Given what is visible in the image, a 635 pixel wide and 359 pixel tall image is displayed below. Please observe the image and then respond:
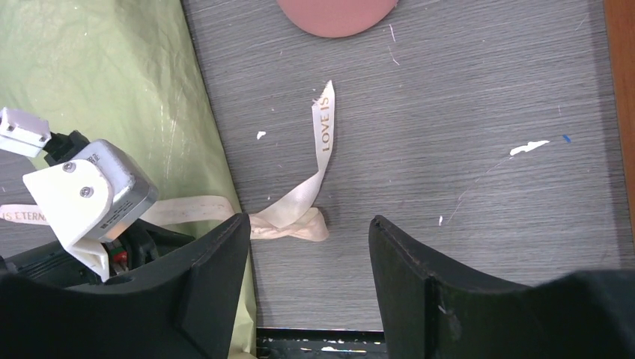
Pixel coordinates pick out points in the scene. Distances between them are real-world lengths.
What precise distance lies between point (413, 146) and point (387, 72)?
71 millimetres

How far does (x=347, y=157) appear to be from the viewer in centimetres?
29.8

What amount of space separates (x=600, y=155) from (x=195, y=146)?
355mm

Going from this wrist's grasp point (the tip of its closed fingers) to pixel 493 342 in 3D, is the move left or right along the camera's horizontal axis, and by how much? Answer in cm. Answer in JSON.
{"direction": "right", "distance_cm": 3.3}

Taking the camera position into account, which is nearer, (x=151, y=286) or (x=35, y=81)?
(x=151, y=286)

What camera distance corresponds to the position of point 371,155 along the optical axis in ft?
0.957

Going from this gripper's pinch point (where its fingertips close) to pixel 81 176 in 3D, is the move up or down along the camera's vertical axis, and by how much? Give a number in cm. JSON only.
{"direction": "up", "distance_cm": 2.2}

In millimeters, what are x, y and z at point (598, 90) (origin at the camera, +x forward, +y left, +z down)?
(246, -219, -71)

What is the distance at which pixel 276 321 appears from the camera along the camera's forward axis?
31.5 centimetres

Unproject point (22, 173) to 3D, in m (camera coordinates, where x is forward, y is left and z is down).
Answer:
(0.406, 0.369, -0.012)

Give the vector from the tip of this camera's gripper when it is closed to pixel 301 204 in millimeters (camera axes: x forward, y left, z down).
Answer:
(158, 9, 2)

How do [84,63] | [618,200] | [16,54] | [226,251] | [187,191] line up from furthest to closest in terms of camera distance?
[16,54], [84,63], [187,191], [618,200], [226,251]

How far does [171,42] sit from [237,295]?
32.0 cm

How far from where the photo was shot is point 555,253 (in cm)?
25.3

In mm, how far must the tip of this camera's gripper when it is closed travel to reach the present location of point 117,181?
100

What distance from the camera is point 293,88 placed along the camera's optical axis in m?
0.312

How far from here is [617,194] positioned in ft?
0.795

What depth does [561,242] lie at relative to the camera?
25.2cm

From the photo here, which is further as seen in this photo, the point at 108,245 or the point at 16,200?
the point at 16,200

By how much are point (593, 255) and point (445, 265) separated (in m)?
0.242

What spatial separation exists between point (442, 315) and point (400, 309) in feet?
0.107

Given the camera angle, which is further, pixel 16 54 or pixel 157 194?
pixel 16 54

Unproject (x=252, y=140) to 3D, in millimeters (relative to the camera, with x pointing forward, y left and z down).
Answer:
(323, 61, -43)

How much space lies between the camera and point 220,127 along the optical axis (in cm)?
33.2

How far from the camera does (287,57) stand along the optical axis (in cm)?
31.4

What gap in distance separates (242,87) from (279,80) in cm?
4.0

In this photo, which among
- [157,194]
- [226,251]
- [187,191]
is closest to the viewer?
[226,251]
